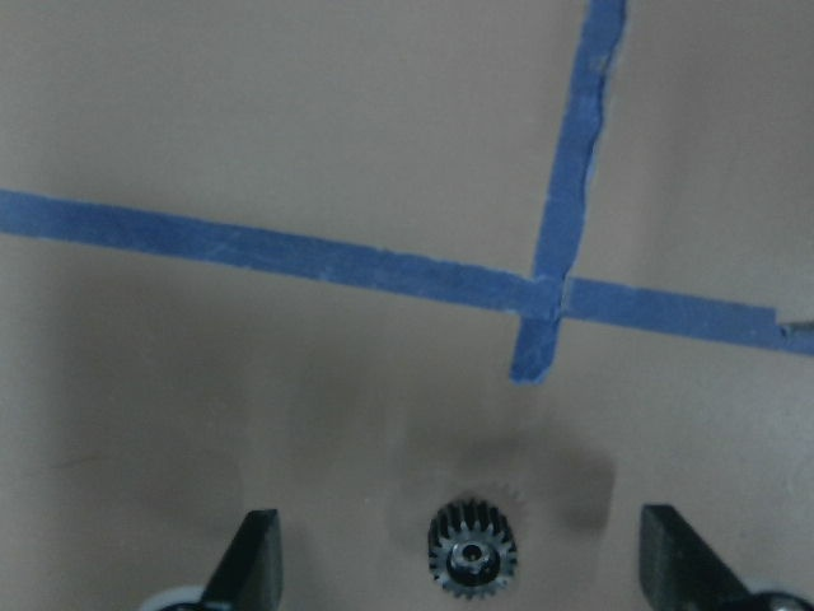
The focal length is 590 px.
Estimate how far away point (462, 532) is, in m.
0.14
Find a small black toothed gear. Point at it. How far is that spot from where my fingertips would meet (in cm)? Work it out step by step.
Where the fingertips would meet: pixel (456, 519), depth: about 16.0 cm
Small black toothed gear: pixel (473, 547), depth: about 14.7 cm
Ahead = object depth - fingertip depth = 14.7 - 16.0 = -1.3 cm
Right of the fingertips: about 0.3 cm
Down from the fingertips: about 0.2 cm
Straight-line distance = sqrt(ahead^2 + right^2 + down^2) = sqrt((-1.3)^2 + 0.3^2 + 0.2^2) = 1.3 cm
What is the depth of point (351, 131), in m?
0.13
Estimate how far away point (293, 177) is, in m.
0.14
